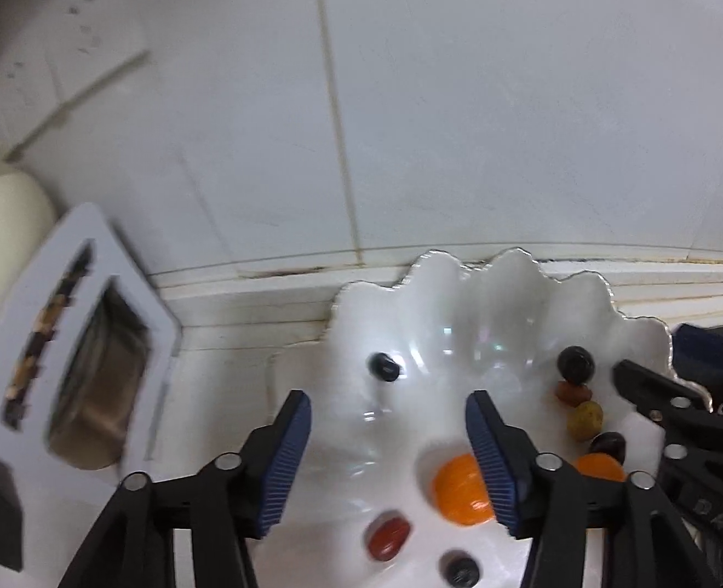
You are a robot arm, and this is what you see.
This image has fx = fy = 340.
What distance separates the white scalloped bowl seen at (478, 289) from the camera? Roughly is fine.
Around 229 mm.

Compute the depth of the tiled wall seen at (501, 102) in camera coordinates. Roughly is fine.
Around 162 mm.

Could you estimate how far the blueberry seen at (384, 366) is from the camera? Roughly is fine.
Around 218 mm.

From where the camera stands, is the dark cherry seen at (575, 363) or point (300, 584) closer?
Point (300, 584).

